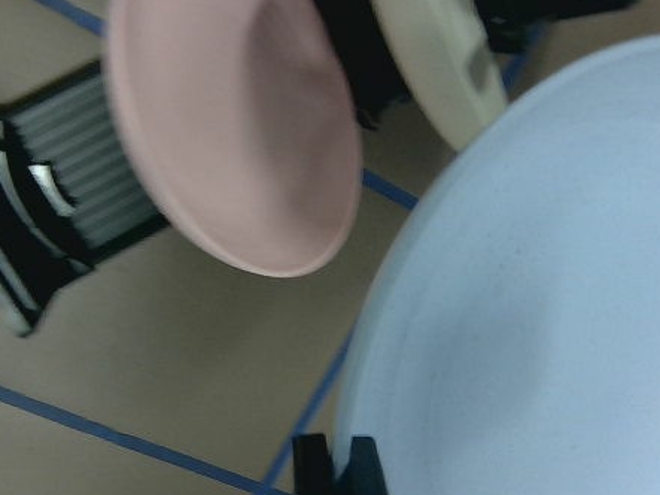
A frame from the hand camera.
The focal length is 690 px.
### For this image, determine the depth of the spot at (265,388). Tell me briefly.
About 50.0cm.

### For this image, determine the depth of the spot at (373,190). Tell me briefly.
About 48.8cm.

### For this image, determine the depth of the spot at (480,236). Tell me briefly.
About 19.1cm.

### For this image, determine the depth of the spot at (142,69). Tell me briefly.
About 32.1cm.

